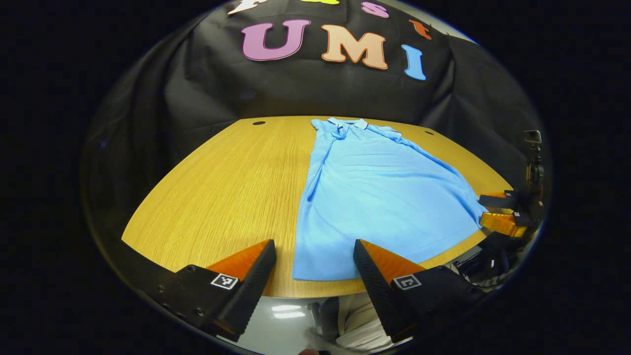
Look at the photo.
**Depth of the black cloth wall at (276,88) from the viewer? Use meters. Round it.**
~0.57 m

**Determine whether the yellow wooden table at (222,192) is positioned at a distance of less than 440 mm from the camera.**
yep

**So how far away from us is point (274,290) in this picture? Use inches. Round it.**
~4 in

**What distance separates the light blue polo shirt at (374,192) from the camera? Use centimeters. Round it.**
~23 cm

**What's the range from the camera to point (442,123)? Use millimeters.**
~613 mm

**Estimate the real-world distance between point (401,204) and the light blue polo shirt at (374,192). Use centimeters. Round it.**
~5 cm

